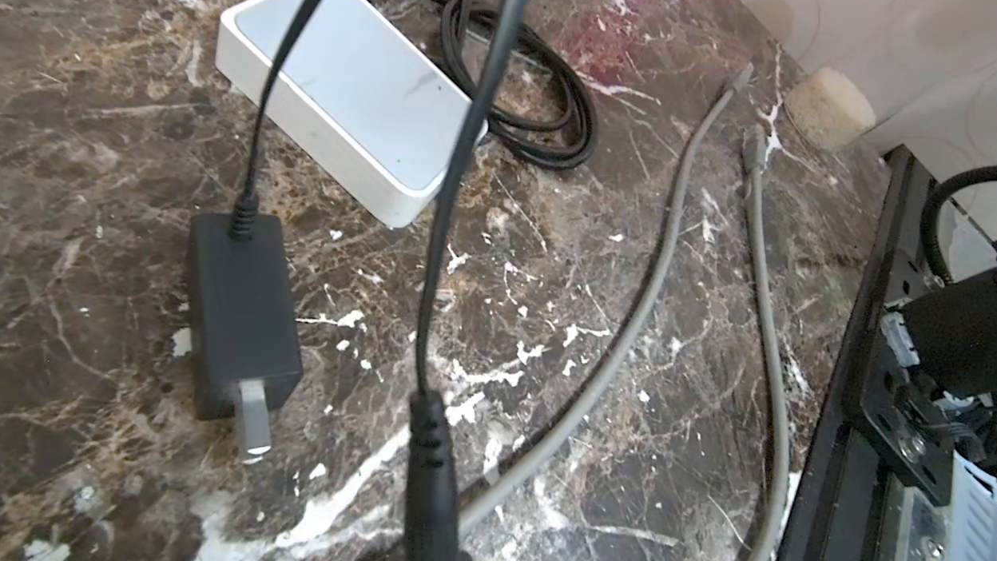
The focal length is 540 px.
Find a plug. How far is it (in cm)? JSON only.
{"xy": [239, 271], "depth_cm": 15.4}
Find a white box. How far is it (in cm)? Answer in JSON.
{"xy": [367, 105], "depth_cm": 21.9}
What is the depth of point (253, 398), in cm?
14.3
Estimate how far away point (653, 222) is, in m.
0.31
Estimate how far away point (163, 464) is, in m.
0.15
